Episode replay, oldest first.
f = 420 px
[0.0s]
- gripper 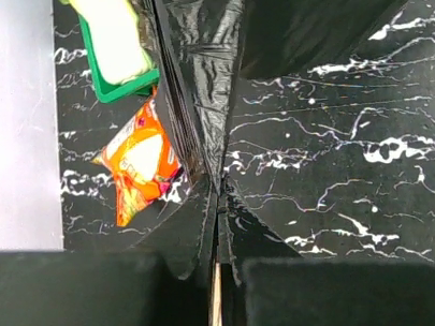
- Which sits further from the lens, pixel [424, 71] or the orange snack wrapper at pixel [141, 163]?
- The orange snack wrapper at pixel [141, 163]
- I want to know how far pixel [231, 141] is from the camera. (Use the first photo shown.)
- 53.3 centimetres
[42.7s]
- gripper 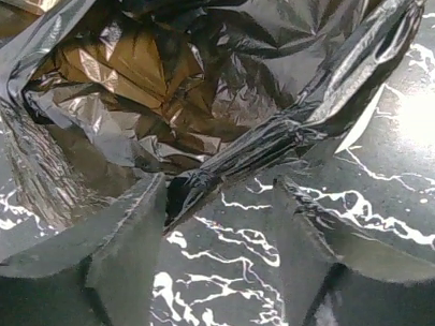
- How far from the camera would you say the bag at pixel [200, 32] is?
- 17.5 centimetres
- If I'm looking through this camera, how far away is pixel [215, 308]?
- 42.1 centimetres
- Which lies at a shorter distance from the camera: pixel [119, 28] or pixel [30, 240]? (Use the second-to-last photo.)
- Pixel [119, 28]
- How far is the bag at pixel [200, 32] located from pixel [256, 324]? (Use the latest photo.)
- 31.4 centimetres
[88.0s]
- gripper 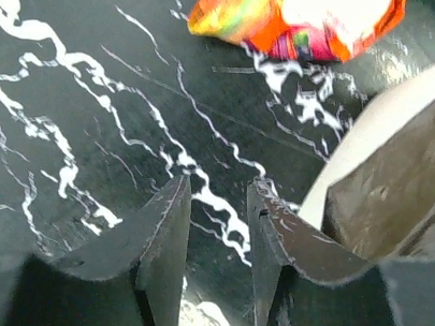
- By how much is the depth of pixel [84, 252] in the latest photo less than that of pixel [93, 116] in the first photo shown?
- 57.4 centimetres
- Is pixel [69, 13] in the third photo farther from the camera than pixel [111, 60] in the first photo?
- Nope
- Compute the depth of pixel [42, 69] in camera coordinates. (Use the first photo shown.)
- 69.0 centimetres
